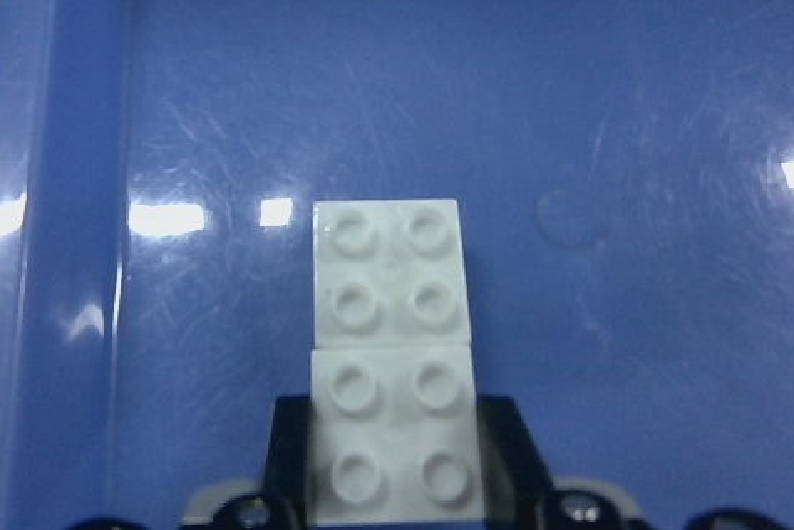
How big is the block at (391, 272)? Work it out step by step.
Physical size ≈ 3.1 cm
Edge pixels: (314, 275), (463, 271)
Size in the image = sqrt((463 - 314)^2 + (275 - 271)^2) = 149 px
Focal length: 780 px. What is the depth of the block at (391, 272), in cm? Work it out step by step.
Depth = focal length * physical size / size in the image = 780 * 3.1 / 149 = 16.2 cm
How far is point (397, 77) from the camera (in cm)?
20.9
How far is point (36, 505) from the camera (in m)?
0.148
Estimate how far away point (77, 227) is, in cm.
18.0
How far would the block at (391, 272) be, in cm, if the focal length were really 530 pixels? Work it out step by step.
Depth = focal length * physical size / size in the image = 530 * 3.1 / 149 = 11.0 cm
